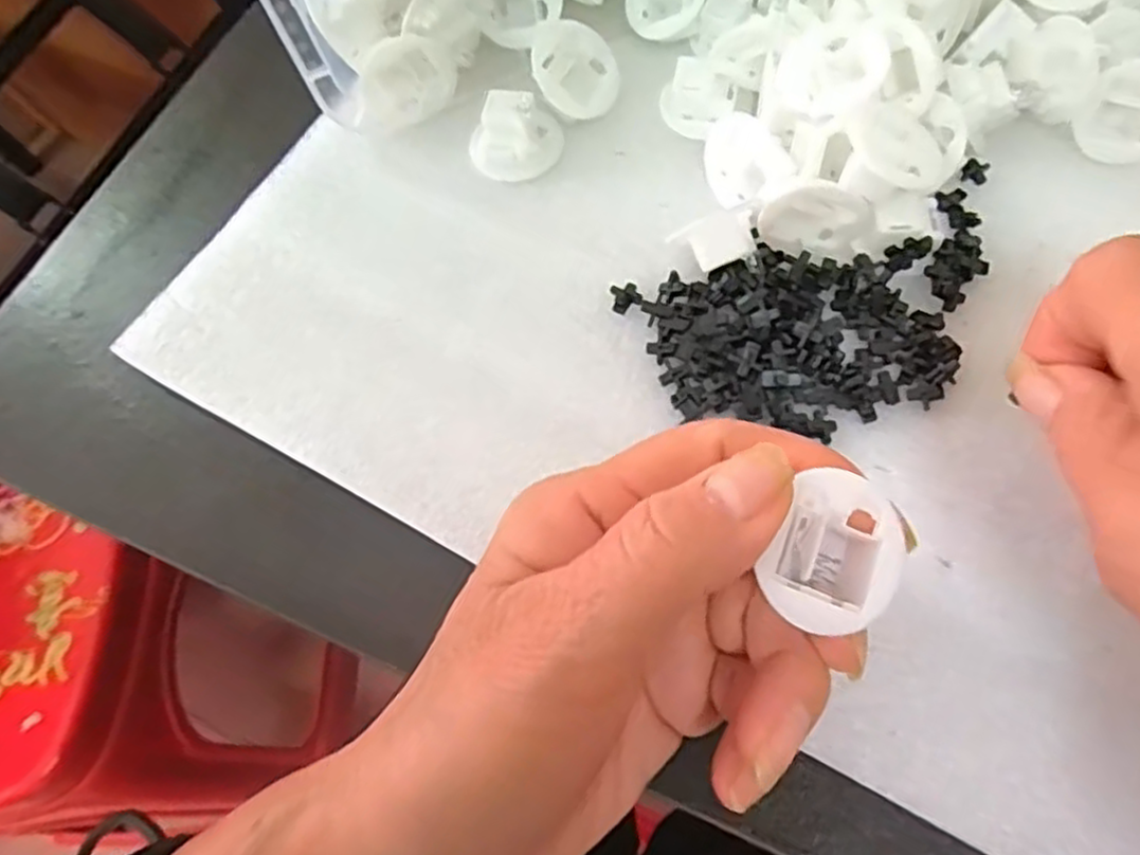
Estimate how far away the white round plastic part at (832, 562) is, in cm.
16.2
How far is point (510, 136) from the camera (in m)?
0.26
